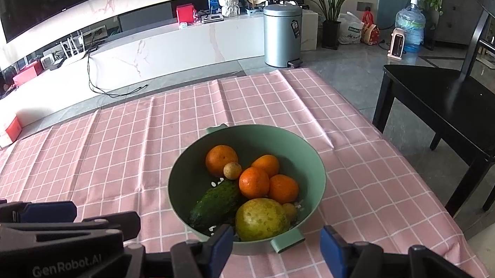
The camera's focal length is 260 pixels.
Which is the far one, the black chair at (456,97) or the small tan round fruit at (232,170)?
The black chair, by depth.

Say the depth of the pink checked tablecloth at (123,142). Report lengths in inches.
That's 19.8in.

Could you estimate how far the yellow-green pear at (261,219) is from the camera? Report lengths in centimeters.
29.9cm or so.

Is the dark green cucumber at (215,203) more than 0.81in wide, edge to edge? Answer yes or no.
yes

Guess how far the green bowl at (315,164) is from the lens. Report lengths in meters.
The depth is 0.349m.

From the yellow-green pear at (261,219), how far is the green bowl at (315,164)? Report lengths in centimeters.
Close to 10.7cm.

